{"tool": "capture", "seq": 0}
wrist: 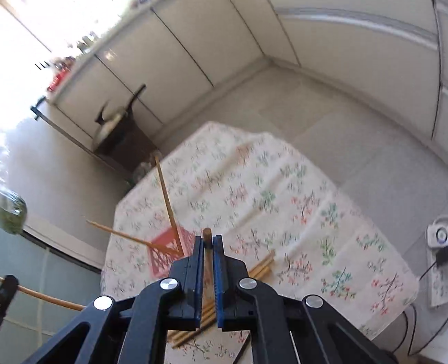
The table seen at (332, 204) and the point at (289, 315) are 29.7 cm apart.
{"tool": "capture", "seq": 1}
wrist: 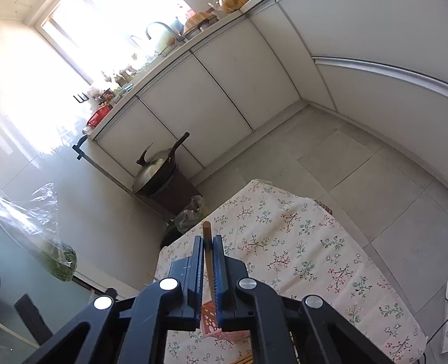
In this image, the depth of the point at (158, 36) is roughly 121.6 cm.
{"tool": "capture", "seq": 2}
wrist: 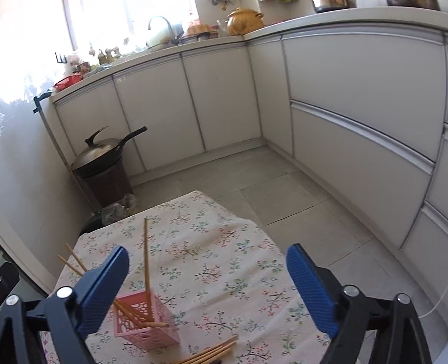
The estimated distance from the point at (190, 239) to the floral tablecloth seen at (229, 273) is 13.8 cm.
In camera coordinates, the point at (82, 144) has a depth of 107.3 cm.
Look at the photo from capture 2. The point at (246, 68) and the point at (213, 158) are 63.4 cm apart.
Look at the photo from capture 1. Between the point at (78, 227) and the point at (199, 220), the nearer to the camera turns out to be the point at (78, 227).
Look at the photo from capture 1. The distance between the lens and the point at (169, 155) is 104.9 cm.
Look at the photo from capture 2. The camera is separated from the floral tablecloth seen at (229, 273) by 41.1 cm.
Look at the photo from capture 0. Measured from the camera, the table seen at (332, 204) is 31.8 cm away.
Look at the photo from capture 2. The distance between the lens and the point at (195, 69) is 110.1 cm.
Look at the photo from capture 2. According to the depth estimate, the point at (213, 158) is 142.7 cm from the camera.
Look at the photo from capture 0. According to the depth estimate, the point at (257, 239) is 36.1 cm from the camera.
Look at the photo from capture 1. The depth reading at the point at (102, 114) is 118.0 cm.
